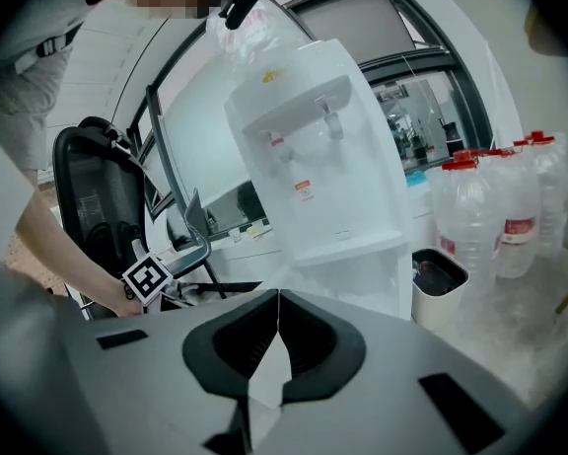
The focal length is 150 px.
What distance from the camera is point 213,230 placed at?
61.86 inches

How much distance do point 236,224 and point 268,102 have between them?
1.296 meters

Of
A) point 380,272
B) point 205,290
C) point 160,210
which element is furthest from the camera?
point 160,210

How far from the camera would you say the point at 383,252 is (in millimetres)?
340

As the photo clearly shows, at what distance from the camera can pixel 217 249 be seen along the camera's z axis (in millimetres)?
999

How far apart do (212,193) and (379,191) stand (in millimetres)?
1370

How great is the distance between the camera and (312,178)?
30.6 centimetres

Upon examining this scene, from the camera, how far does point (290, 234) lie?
35.2cm

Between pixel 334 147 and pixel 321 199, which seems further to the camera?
pixel 321 199

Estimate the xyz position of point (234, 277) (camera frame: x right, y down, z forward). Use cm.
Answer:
(-36.3, 37.2, 103.6)

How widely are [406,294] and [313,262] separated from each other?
0.970 ft

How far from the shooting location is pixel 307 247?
0.361 m

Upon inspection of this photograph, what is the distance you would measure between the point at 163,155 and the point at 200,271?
1.310 m

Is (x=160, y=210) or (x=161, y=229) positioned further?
(x=160, y=210)

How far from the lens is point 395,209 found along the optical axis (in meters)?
0.251

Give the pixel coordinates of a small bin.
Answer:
(436, 277)

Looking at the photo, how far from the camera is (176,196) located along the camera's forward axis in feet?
4.526

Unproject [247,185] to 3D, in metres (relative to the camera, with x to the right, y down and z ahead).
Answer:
(-0.315, -0.359, 1.210)
